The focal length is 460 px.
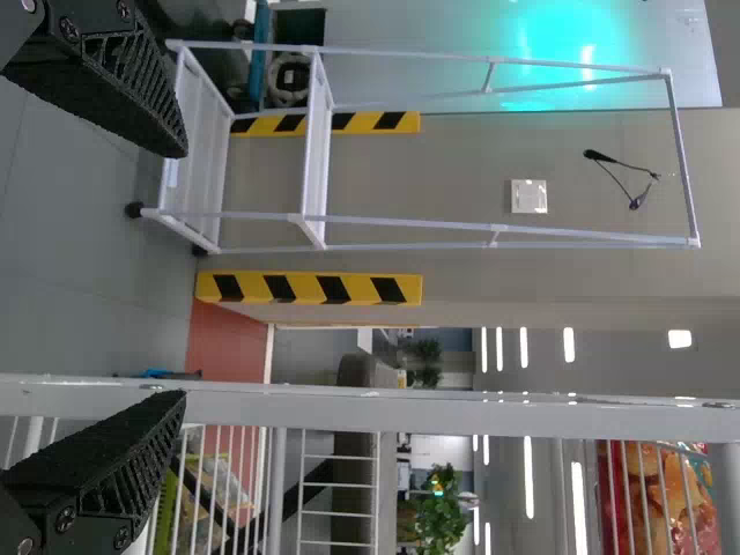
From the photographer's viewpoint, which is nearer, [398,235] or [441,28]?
[398,235]

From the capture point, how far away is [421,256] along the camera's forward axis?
3.413ft

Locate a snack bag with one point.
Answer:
(660, 497)

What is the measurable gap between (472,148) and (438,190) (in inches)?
4.80

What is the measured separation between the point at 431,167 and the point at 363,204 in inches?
7.06

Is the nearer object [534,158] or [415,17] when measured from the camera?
[534,158]

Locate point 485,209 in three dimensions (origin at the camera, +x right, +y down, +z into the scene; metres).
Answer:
(0.257, -0.140, 1.008)

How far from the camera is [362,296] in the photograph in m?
1.058

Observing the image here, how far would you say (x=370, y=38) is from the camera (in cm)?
151.6

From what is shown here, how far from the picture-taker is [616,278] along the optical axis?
956 mm

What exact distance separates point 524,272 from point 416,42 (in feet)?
3.025

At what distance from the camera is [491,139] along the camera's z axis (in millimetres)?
1030

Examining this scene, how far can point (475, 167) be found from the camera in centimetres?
103.0

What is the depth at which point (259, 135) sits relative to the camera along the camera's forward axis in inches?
45.85

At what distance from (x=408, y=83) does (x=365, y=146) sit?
15.74 inches

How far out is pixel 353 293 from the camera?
1.064 m

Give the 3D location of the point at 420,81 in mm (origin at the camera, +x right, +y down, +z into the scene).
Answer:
(153, -573, 1353)
